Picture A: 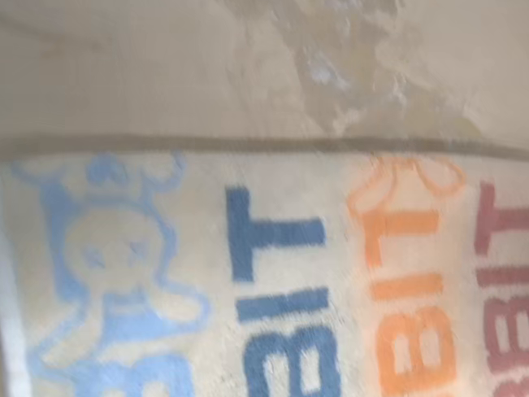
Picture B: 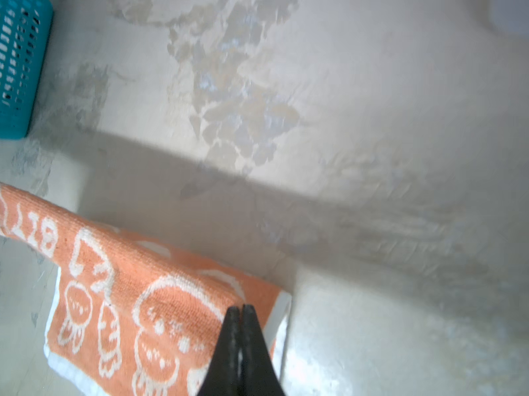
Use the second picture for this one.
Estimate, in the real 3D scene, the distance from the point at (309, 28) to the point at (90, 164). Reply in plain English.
I'd say 25.9 centimetres.
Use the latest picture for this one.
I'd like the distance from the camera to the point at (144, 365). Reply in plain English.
Roughly 18.1 centimetres from the viewpoint.
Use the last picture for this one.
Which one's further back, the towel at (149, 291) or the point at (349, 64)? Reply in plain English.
The point at (349, 64) is further away.
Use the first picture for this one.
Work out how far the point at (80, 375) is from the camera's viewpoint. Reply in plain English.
About 19.7 centimetres.
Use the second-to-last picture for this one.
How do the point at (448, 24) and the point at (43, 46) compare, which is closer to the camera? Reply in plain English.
the point at (43, 46)
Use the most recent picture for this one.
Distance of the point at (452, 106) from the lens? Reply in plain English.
Estimated at 13.7 centimetres.
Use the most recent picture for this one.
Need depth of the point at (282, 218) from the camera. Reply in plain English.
16.2 centimetres.
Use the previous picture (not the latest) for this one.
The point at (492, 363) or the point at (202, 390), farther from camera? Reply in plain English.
The point at (492, 363), it's more distant.
